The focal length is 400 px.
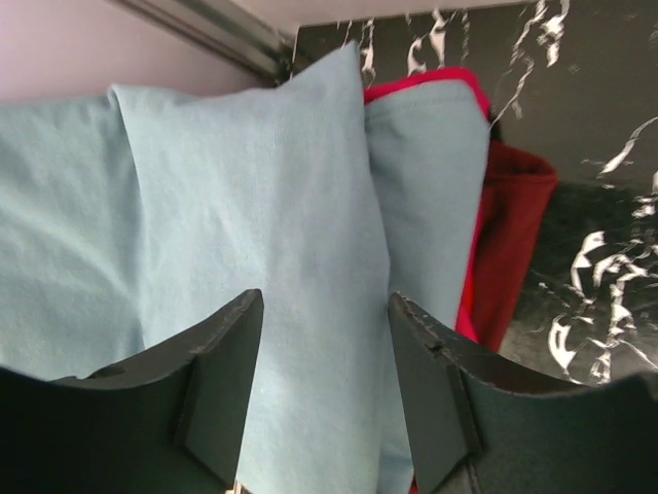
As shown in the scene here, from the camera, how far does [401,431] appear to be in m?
0.177

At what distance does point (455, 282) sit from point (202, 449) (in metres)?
0.121

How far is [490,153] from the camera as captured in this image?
224 mm

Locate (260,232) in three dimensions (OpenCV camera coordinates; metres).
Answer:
(-0.031, -0.008, 0.179)

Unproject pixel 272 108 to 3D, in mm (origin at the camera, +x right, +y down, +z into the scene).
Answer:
(-25, -61, 172)

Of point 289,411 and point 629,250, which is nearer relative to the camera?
point 289,411

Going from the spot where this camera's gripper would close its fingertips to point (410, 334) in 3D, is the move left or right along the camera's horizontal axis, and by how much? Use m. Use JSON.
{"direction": "right", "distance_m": 0.025}

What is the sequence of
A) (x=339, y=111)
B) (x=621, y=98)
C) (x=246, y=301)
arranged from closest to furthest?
(x=246, y=301), (x=339, y=111), (x=621, y=98)

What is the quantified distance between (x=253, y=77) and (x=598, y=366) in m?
0.325

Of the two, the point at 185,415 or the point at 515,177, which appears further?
the point at 515,177

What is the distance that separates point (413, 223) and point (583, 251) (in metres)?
0.116

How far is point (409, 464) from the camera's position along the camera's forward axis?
7.18 inches

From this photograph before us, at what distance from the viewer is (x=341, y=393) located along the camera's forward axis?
16.3cm

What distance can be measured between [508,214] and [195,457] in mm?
196

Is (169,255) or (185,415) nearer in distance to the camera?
(185,415)

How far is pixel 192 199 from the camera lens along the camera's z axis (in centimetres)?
19.4

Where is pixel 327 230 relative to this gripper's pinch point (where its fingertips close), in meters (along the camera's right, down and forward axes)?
(0.001, -0.028, 0.015)

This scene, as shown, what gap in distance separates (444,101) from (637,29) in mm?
123

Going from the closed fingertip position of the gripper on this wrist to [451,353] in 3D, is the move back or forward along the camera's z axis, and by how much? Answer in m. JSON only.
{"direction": "back", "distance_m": 0.060}

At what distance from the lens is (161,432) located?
0.065 meters

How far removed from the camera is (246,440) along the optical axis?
0.643 ft

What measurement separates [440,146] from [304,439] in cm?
13.9

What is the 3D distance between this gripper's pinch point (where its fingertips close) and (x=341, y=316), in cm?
1.8

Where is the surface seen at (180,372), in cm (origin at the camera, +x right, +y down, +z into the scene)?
(-2.8, 2.3, 7.4)

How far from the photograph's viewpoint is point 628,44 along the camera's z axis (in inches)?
8.17

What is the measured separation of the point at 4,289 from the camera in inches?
8.01

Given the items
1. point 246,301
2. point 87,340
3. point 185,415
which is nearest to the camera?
point 185,415
